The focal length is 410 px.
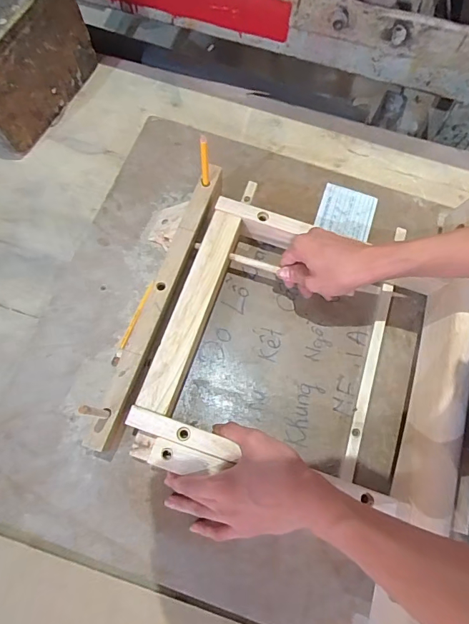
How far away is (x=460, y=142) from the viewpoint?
2.380 feet

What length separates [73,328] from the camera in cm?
50.2

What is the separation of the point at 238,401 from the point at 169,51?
25.30 inches

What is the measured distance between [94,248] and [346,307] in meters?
0.341

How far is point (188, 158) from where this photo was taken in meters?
0.593

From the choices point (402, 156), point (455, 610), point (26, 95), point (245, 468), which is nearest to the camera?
point (455, 610)

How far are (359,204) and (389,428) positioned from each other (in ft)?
1.012

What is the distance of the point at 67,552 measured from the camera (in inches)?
16.80

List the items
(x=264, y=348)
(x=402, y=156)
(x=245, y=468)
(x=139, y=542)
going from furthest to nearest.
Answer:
(x=402, y=156) > (x=264, y=348) > (x=139, y=542) > (x=245, y=468)

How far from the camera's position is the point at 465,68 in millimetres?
603

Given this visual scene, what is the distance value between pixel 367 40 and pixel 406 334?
44.8 cm

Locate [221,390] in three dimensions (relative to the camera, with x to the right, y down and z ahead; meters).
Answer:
(-0.015, 0.094, 0.482)

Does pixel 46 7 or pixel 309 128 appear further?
pixel 309 128

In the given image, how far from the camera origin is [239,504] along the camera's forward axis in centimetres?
36.7

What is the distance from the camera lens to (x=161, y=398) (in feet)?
1.388

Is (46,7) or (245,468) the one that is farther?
(46,7)

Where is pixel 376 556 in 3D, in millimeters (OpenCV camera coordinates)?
(100, 172, 285)

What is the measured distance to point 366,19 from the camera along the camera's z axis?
23.06 inches

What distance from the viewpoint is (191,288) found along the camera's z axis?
46.5 centimetres

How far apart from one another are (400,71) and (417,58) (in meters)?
0.030

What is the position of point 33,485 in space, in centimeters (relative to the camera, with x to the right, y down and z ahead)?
(-21.9, 18.9, 44.1)

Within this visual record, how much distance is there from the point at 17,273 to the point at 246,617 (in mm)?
488

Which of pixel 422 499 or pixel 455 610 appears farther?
pixel 422 499
